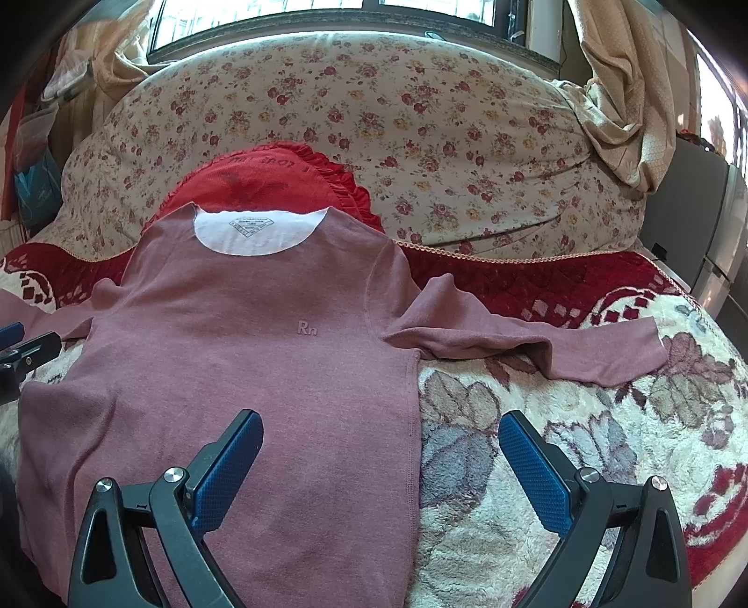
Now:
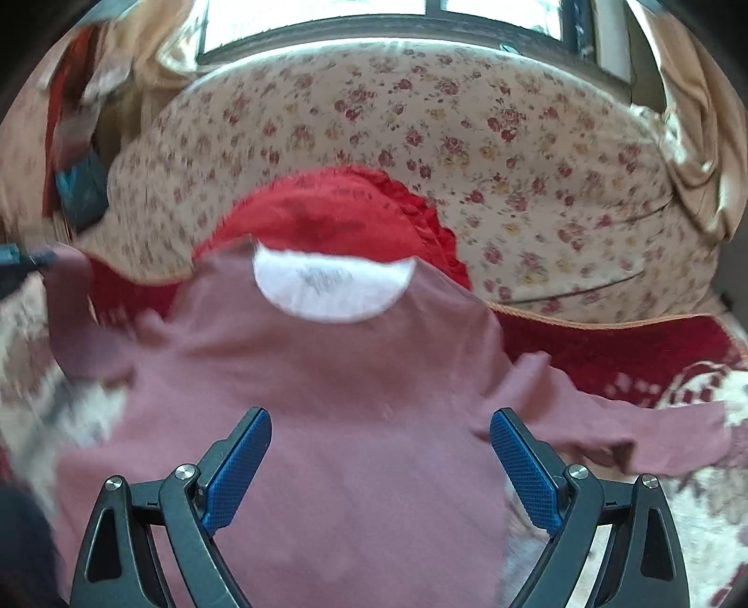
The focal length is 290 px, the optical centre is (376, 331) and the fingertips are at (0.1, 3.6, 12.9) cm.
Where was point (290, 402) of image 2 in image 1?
[224, 325]
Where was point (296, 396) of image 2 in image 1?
[229, 321]
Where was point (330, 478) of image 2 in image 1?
[254, 378]
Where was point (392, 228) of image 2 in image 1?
[311, 187]
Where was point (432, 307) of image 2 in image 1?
[342, 242]
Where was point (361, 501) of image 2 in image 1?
[280, 393]
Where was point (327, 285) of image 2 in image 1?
[254, 230]
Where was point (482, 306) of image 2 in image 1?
[390, 242]
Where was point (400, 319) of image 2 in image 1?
[315, 252]
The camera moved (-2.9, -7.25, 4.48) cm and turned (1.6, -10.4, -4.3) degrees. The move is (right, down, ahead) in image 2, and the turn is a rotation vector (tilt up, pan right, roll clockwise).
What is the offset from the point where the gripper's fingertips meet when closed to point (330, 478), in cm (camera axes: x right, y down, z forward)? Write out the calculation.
Match in image 1: (254, 378)
Lens distortion: too large to triangulate
Depth by eye ≈ 20.0 cm
Right of the camera ≈ -3.5 cm
Down from the camera ≈ 11.3 cm
Offset = (right, down, depth) − fingertips = (-3.5, 11.3, 20.0) − (0.1, 3.6, 12.9) = (-3.6, 7.7, 7.1) cm
Between the fingers? no
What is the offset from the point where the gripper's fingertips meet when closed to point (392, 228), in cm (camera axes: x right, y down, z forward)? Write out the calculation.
Match in image 1: (311, 187)
Lens distortion: too large to triangulate
Depth by eye ≈ 32.9 cm
Right of the camera ≈ 2.0 cm
Down from the camera ≈ -12.2 cm
Offset = (right, down, depth) − fingertips = (2.0, -12.2, 32.9) − (0.1, 3.6, 12.9) = (1.9, -15.8, 20.0) cm
Between the fingers? no
